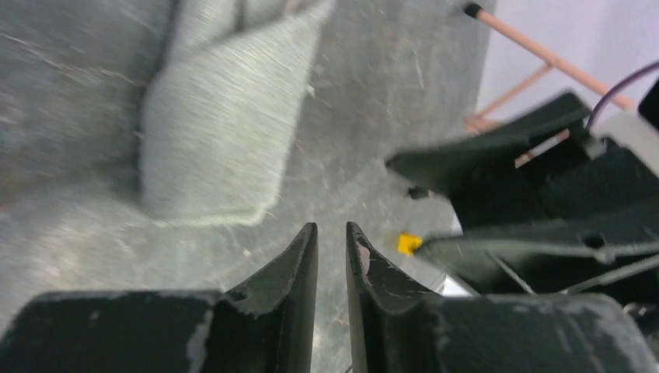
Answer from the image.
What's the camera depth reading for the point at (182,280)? ~19.4 cm
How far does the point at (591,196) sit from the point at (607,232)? ~3.7 cm
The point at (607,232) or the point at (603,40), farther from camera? the point at (603,40)
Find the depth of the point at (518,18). ~69.8 cm
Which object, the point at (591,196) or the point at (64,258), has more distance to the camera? the point at (591,196)
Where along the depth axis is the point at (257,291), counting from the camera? ~7.6 cm
